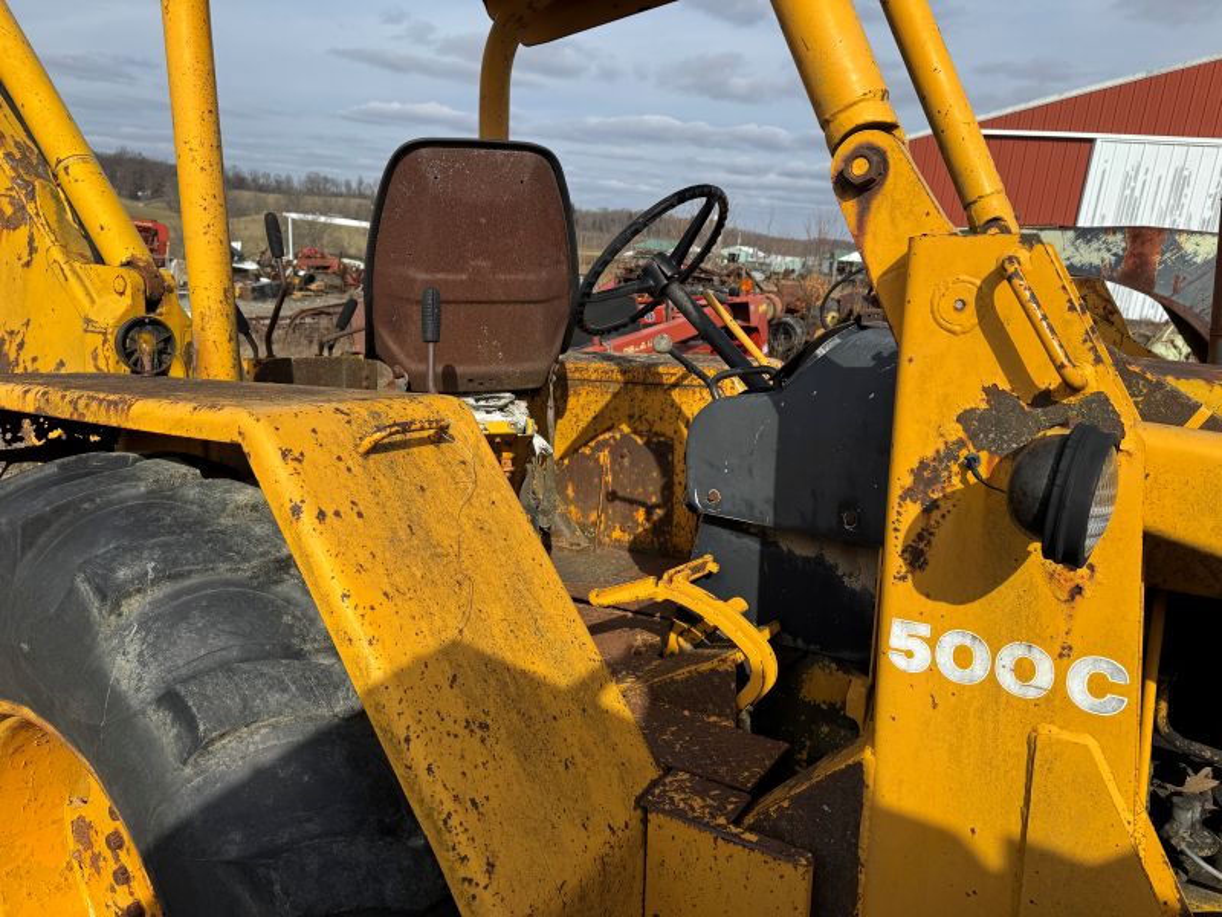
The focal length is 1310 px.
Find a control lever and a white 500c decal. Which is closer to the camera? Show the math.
Control lever: pixel (280, 269), depth ≈ 253.3 cm
White 500c decal: pixel (1004, 667), depth ≈ 152.9 cm
Depths: 152.9 < 253.3
Answer: white 500c decal
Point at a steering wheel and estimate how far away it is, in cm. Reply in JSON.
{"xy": [675, 255], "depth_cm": 268.9}
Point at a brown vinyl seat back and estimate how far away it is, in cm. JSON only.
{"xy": [472, 263], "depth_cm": 263.3}
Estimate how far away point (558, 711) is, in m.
1.69
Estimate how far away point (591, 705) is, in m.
1.74
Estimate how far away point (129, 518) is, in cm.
174.4
